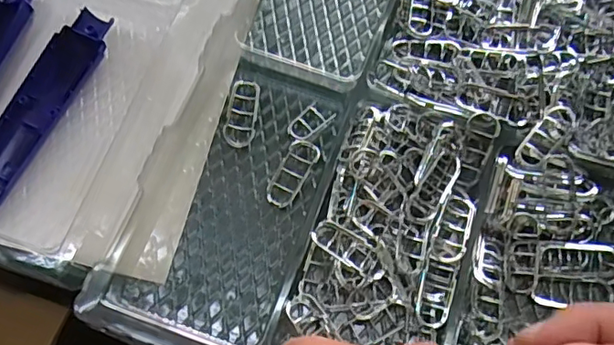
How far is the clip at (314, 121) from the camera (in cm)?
39.8
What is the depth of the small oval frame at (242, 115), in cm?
39.8
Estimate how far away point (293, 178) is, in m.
0.38
